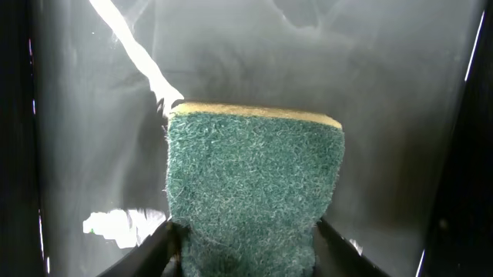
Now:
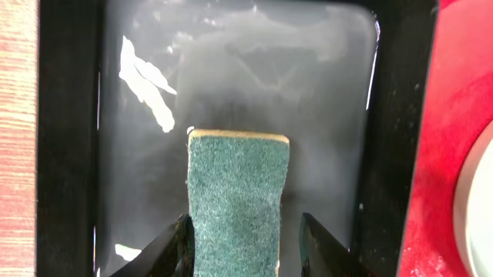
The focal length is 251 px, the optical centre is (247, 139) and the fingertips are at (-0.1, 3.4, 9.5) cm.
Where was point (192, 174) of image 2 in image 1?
[173, 177]
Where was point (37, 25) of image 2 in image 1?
out of view
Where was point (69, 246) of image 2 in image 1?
out of view
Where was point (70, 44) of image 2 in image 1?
out of view
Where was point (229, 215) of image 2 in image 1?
[236, 247]
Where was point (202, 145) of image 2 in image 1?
[191, 130]
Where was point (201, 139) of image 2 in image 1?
[188, 119]
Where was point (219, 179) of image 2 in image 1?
[219, 188]
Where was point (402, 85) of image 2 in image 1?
out of view
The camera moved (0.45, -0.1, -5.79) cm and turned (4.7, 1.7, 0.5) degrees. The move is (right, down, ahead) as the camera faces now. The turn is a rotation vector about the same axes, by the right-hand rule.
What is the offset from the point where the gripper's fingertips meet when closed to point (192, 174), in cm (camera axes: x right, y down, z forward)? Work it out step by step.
Same point in image 1: (173, 177)
Lens distortion: small
Corrected for the turn = (173, 177) rotated by (-4.7, -1.7, -0.5) degrees = (164, 200)
Shift in x = 164 - 192 = -28 px
Pixels from centre = 164 - 247 = -83 px
Depth = (focal length · move right - pixels from centre · move ahead) / shift = (251 · 0.45 - (-83) · (-5.79)) / (-28) = (112.95 - 480.57) / (-28) = -367.62 / (-28) = 13.1 cm
Right of the camera = (x - centre x) · depth / focal length = (192 - 247) · 13.1 / 251 = -2.9 cm
Down from the camera = (y - centre y) · depth / focal length = (174 - 139) · 13.1 / 251 = 1.8 cm
Offset = (right, down, depth) - fingertips = (-2.9, 1.8, 13.1) - (-0.1, 3.4, 9.5) = (-2.8, -1.6, 3.6) cm
Would closing now pinch that exact spot? no
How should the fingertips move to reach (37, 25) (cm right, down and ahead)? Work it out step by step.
Same point in image 1: out of view, so can't triangulate
Depth by eye ≈ 11.7 cm
Right of the camera = (x - centre x) · depth / focal length = (37 - 247) · 11.7 / 251 = -9.8 cm
Down from the camera = (y - centre y) · depth / focal length = (25 - 139) · 11.7 / 251 = -5.3 cm
Offset = (right, down, depth) - fingertips = (-9.8, -5.3, 11.7) - (-0.1, 3.4, 9.5) = (-9.7, -8.7, 2.2) cm
Would closing now pinch that exact spot? no
